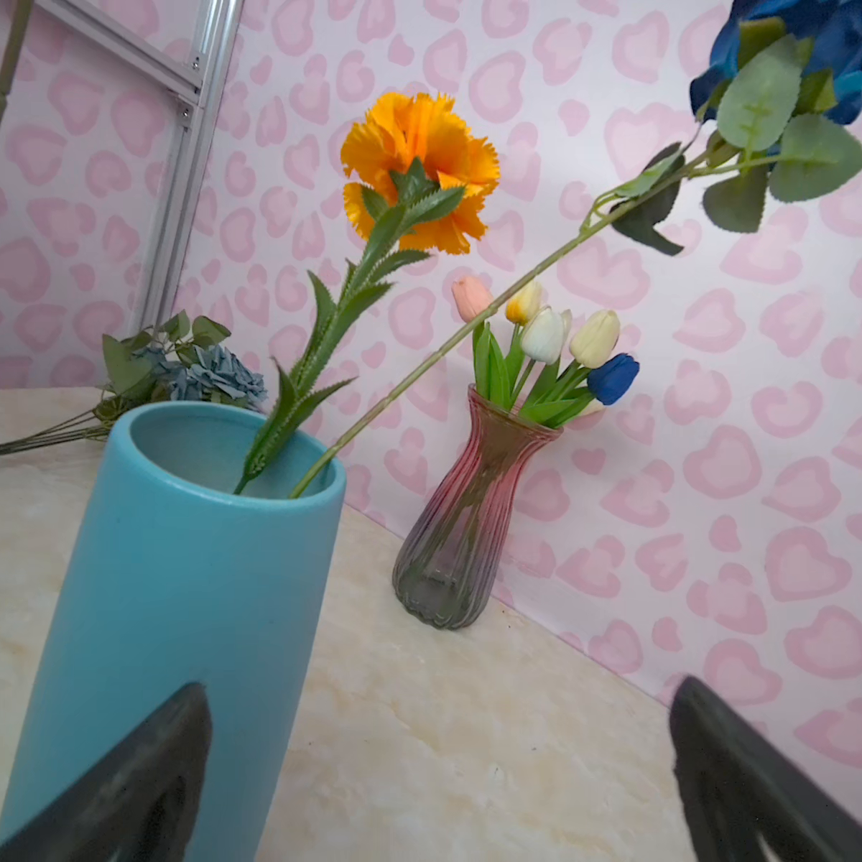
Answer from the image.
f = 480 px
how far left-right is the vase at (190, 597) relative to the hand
7 centimeters to the left
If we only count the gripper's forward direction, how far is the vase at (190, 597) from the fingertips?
4 centimeters
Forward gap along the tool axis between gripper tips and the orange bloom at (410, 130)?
20 centimeters
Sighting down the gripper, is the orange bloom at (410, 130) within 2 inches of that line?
no
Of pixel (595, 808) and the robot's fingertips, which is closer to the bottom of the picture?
pixel (595, 808)
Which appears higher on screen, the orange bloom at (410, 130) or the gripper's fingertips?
the orange bloom at (410, 130)
